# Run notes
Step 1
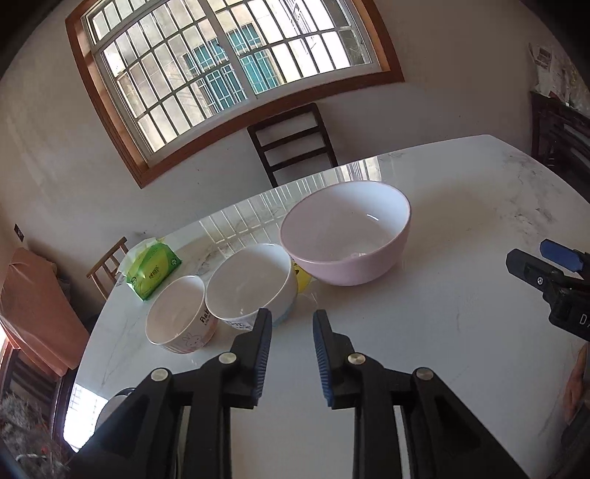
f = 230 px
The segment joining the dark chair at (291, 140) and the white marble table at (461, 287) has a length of 94.9 centimeters.
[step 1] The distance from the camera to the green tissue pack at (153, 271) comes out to 41.5 centimeters.
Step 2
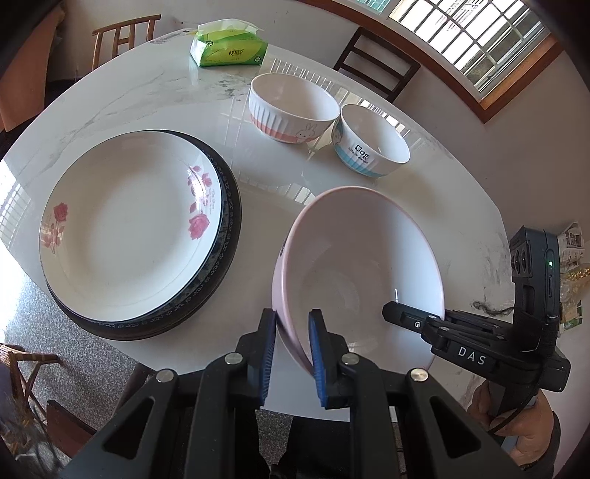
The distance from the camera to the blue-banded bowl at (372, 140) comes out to 29.1 centimeters.
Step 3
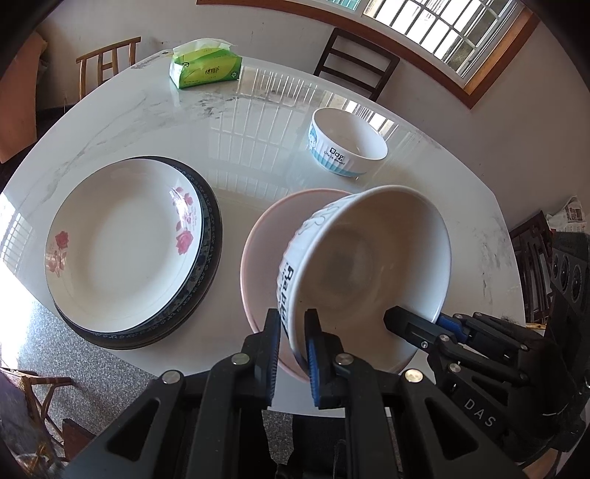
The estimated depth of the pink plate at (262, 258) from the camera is 14.1 centimeters.
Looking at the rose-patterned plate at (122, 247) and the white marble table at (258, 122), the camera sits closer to the rose-patterned plate.
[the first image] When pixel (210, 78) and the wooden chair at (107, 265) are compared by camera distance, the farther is the wooden chair at (107, 265).
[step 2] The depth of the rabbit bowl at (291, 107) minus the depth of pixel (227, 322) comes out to 9.4 centimeters.
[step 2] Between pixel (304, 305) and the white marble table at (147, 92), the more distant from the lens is the white marble table at (147, 92).
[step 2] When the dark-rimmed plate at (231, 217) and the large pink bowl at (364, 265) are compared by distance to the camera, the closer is the dark-rimmed plate.
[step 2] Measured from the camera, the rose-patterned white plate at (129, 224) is 15.3 centimeters away.
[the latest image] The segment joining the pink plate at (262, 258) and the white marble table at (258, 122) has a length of 26.9 centimeters.
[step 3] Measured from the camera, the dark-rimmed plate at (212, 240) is 17.7 centimeters away.
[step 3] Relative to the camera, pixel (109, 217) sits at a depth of 17.0 centimeters.
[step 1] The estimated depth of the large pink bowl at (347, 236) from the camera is 30.3 centimeters.
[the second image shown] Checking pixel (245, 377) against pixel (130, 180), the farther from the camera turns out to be pixel (130, 180).
